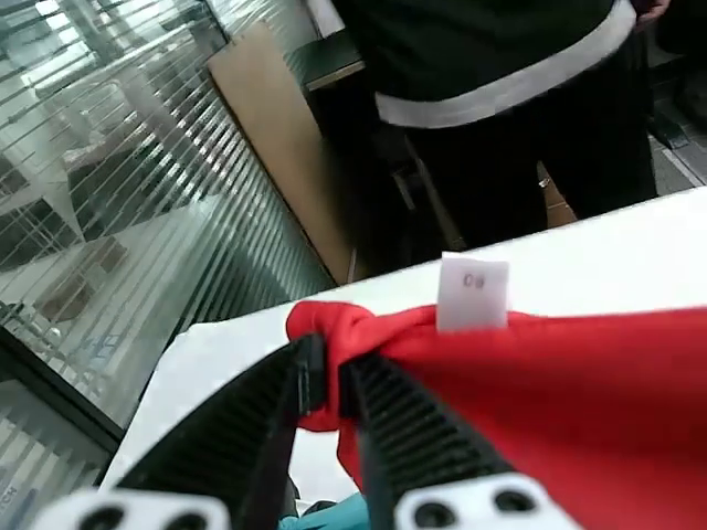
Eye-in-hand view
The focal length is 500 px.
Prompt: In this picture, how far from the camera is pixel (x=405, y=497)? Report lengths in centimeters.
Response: 7.6cm from the camera.

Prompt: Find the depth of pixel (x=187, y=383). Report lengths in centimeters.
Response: 63.0cm, roughly.

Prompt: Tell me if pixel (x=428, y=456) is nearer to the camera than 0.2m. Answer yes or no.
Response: Yes.

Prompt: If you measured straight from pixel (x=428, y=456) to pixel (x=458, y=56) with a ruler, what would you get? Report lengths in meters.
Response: I get 0.665m.

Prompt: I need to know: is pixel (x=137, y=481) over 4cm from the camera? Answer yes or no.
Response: Yes.

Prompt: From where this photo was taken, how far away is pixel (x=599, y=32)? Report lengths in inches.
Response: About 25.3in.

